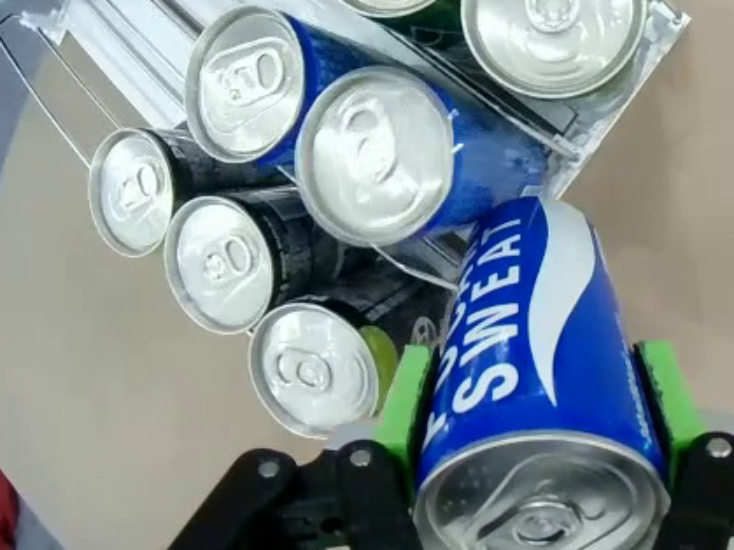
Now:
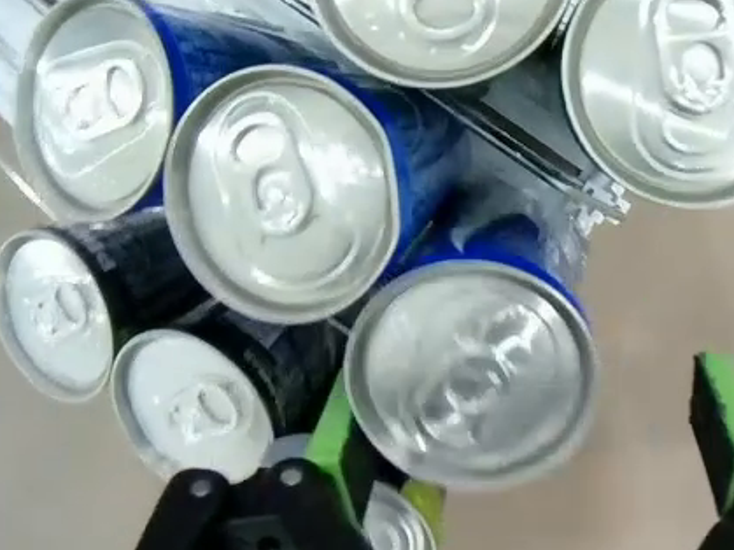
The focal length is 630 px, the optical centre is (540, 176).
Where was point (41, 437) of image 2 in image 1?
[112, 352]
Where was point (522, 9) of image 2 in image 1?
out of view
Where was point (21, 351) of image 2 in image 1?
[109, 221]
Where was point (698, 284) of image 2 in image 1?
[666, 237]
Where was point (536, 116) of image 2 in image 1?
hidden
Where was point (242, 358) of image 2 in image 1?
[265, 219]
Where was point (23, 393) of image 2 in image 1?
[103, 312]
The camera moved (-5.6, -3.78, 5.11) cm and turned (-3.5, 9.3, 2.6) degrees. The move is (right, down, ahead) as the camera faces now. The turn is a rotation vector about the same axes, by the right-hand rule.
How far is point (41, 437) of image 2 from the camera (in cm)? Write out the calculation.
Same point in image 1: (112, 352)
Lens distortion: too large to triangulate
Depth ≈ 27.5 cm
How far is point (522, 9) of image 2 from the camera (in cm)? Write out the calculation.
Same point in image 1: out of view, so can't triangulate
Depth ≈ 11.4 cm
